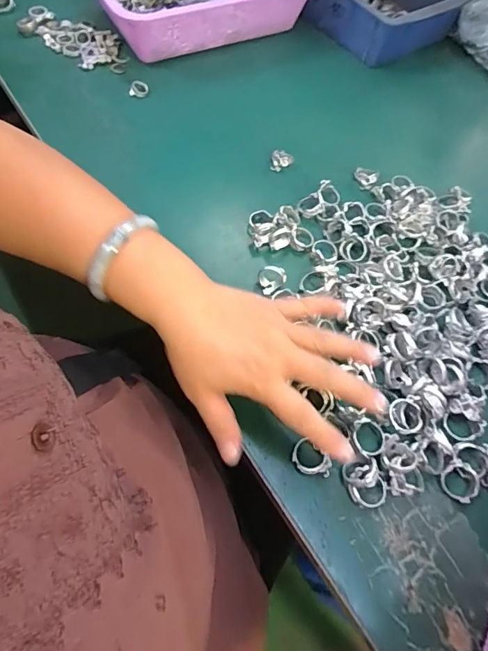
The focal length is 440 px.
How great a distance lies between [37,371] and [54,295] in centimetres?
38.8

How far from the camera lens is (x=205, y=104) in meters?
0.503

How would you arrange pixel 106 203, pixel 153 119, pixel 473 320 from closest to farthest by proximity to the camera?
pixel 106 203
pixel 473 320
pixel 153 119

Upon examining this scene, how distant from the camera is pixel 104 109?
0.495 m

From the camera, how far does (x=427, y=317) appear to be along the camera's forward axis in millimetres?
404

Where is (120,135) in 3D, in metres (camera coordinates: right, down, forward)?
(-0.152, -0.233, 0.492)

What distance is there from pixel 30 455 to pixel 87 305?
0.429 meters

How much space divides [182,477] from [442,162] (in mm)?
461

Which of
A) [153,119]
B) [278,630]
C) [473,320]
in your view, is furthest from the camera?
[278,630]

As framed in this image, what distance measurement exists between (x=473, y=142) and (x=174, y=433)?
0.507m

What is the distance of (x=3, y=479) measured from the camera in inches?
7.62

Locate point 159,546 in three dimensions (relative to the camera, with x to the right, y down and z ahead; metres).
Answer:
(-0.045, 0.108, 0.248)

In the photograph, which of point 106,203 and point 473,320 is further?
point 473,320

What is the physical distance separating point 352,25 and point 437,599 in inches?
24.60

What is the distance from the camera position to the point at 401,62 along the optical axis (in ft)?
1.928

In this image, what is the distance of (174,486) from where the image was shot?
1.116ft

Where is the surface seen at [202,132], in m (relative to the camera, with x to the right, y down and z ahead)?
(-0.053, -0.238, 0.499)

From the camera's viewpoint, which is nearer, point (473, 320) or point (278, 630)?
point (473, 320)

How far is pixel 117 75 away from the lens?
0.508m

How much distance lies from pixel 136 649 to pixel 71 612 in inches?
1.31

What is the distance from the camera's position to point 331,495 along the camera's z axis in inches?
13.82

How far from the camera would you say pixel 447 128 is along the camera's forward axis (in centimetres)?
55.1

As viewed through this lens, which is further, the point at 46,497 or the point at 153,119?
the point at 153,119
